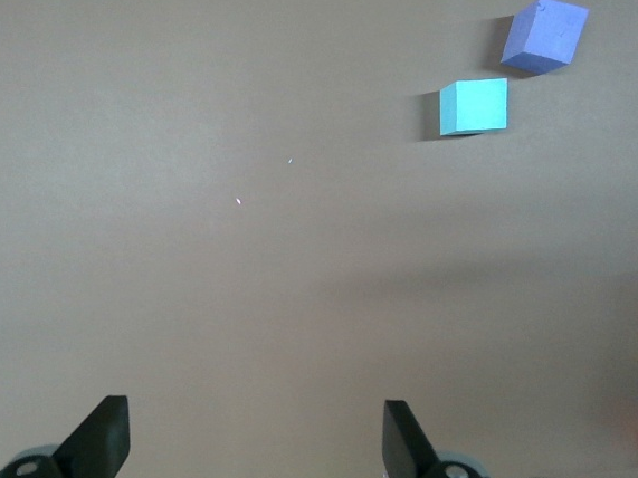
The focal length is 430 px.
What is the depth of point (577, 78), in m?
0.573
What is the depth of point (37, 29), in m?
0.563
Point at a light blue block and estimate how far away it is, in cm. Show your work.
Location: (473, 105)
Opposite edges: (472, 80), (474, 133)
Size in pixels = √((474 − 472)² + (133 − 80)²) = 53 px
Actual size ≈ 6.2 cm
Distance = focal length × actual size / size in pixels = 430 × 6.2 / 53 = 50.3 cm
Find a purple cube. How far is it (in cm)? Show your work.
Location: (542, 41)
Opposite edges: (512, 26), (575, 45)
Size in pixels = √((575 − 512)² + (45 − 26)²) = 66 px
Actual size ≈ 7.8 cm
Distance = focal length × actual size / size in pixels = 430 × 7.8 / 66 = 50.8 cm
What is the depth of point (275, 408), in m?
0.658
